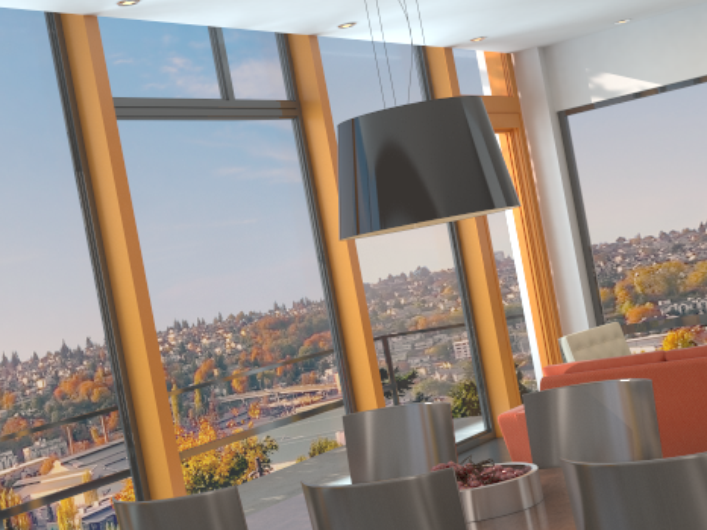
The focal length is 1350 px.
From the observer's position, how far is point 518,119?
11801 mm

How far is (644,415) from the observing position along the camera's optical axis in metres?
4.58

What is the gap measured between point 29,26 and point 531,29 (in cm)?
482

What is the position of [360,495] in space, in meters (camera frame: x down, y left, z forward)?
(0.58, -0.02, 3.39)

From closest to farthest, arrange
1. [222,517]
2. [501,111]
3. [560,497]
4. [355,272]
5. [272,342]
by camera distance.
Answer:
1. [222,517]
2. [560,497]
3. [272,342]
4. [355,272]
5. [501,111]

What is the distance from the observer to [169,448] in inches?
287

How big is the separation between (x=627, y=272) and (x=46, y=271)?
6216 mm

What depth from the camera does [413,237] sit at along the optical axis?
10.3 metres

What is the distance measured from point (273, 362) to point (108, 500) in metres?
1.78

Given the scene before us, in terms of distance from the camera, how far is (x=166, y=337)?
7.71 meters

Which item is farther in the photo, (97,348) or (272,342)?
(272,342)

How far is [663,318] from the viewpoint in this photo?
11638 millimetres

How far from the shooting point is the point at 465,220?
10.8m

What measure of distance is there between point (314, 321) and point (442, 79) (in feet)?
9.09

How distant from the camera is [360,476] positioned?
514cm

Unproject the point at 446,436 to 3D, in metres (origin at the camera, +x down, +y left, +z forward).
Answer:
(0.63, -0.34, 4.97)

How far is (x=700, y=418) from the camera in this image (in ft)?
21.4

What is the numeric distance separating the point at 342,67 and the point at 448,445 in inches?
209

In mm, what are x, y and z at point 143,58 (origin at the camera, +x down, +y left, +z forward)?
(-1220, 1245, 7952)

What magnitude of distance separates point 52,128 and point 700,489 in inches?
198

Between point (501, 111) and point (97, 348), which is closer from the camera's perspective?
point (97, 348)

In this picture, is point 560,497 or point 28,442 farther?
point 28,442

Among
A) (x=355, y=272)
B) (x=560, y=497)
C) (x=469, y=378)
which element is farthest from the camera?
(x=469, y=378)
